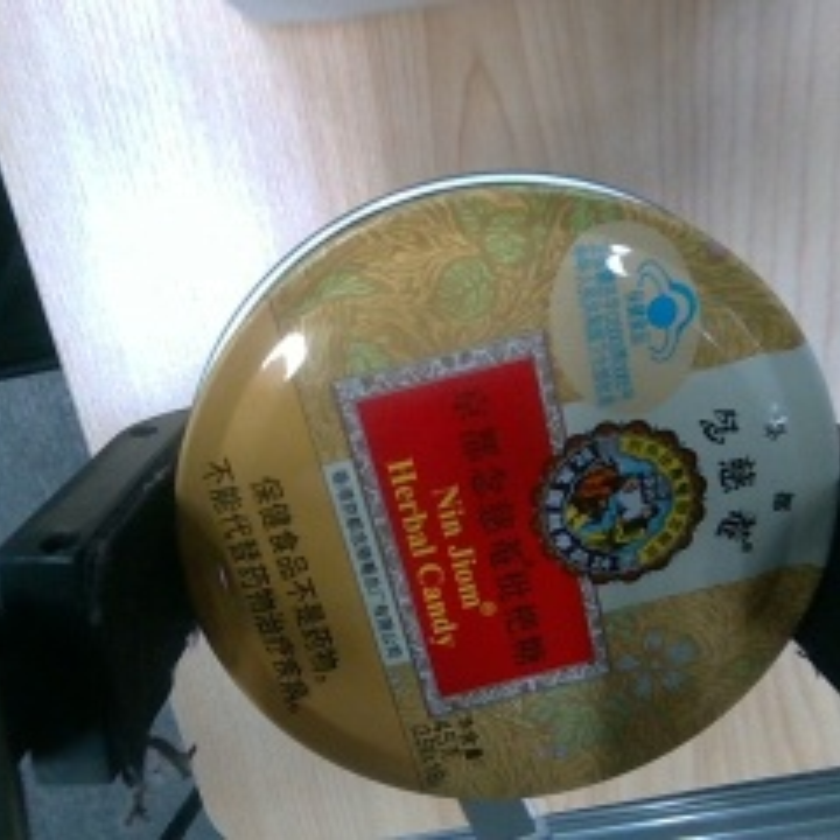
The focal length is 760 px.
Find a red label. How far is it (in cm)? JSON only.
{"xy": [456, 428], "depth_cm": 7.3}
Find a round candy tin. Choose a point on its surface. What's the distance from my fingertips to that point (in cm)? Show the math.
Where the fingertips would meet: at (472, 463), depth ≈ 11.2 cm
Round candy tin: at (512, 460), depth ≈ 7.4 cm
Forward = object depth - fingertip depth = 7.4 - 11.2 = -3.8 cm
Right of the fingertips ≈ 0.1 cm
Down from the fingertips ≈ -0.3 cm
Straight-line distance = √(forward² + right² + down²) = √((-3.8)² + 0.1² + (-0.3)²) = 3.8 cm
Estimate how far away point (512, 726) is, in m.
0.083
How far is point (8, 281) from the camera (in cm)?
24.2
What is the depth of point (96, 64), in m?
0.193
